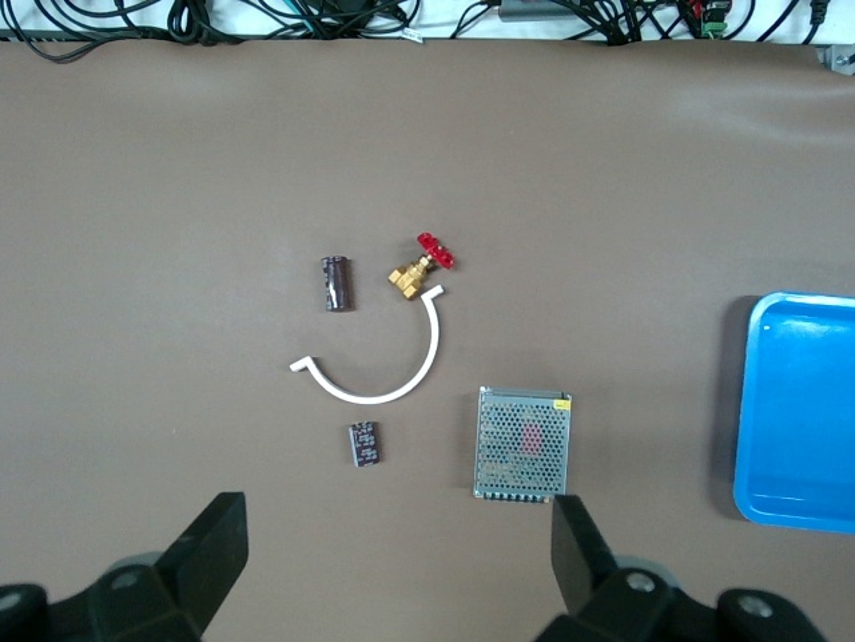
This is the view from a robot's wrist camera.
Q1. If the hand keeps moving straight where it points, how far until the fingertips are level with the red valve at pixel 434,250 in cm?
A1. 43.1 cm

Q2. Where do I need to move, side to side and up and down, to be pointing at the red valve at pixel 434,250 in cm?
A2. right 1.3 cm; up 11.0 cm

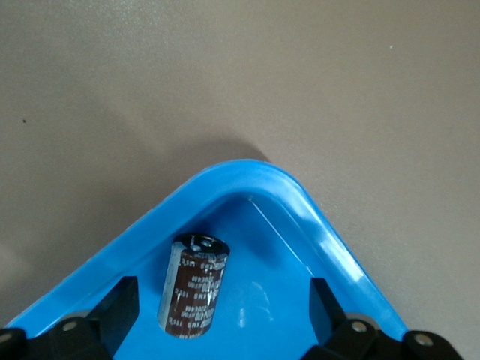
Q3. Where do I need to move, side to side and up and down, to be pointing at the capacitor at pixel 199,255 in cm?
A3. left 1.0 cm; up 3.0 cm

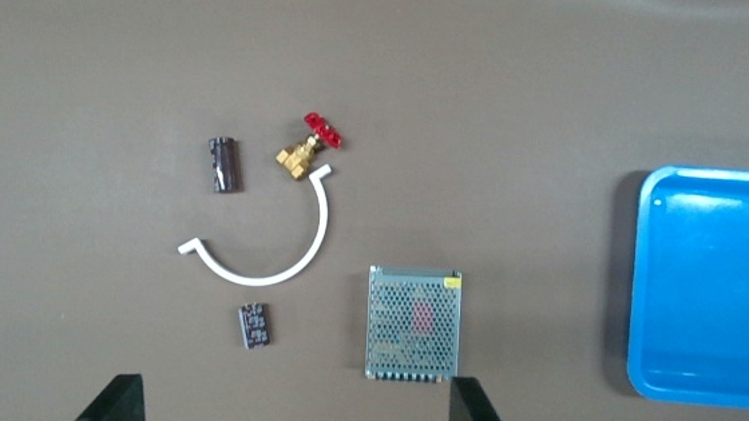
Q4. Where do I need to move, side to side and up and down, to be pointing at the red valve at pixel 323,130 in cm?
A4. right 0.2 cm; up 11.3 cm

